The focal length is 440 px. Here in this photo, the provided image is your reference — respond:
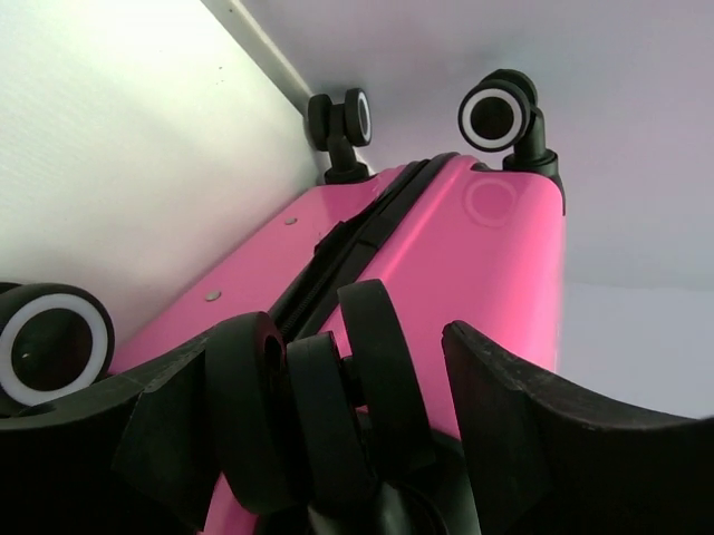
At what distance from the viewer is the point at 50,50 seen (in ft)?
0.702

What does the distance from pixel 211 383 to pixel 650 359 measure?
922 millimetres

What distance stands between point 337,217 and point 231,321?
7.69 inches

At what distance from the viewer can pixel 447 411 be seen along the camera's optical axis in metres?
0.160

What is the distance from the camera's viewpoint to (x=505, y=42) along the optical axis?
351 millimetres

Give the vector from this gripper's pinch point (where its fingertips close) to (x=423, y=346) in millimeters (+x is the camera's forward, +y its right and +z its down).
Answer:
(37, 33, 15)

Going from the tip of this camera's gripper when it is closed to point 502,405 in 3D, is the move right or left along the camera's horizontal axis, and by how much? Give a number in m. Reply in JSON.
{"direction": "right", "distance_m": 0.035}

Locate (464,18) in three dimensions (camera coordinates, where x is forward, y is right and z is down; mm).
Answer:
(335, 81, -198)

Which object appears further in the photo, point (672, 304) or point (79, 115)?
point (672, 304)

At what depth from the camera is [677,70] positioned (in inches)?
13.57

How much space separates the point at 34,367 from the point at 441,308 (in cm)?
17.3

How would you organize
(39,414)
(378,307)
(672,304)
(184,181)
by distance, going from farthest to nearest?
(672,304) > (184,181) > (378,307) > (39,414)

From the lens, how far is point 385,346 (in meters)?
0.114

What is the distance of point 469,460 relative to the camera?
0.118m

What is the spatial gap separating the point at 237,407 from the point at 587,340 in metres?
0.902

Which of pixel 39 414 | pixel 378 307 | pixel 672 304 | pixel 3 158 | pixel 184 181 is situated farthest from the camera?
pixel 672 304

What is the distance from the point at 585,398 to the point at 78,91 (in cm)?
26.6

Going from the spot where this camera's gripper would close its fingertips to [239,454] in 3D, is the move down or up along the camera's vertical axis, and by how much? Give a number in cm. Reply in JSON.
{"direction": "down", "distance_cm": 2.6}

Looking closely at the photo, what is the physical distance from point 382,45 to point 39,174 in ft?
0.928

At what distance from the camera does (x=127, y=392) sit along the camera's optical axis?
8.3 cm

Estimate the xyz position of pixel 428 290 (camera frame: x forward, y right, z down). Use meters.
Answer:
(0.214, 0.034, 0.008)

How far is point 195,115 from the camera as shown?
0.295 metres

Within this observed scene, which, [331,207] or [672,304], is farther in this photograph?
[672,304]

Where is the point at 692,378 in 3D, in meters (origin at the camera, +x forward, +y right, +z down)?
(0.776, 0.597, 0.188)

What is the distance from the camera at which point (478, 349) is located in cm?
11.0

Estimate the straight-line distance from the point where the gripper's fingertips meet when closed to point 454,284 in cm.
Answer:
8.5
